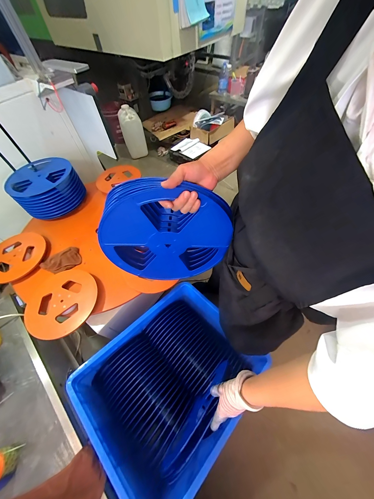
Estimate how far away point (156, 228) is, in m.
0.440
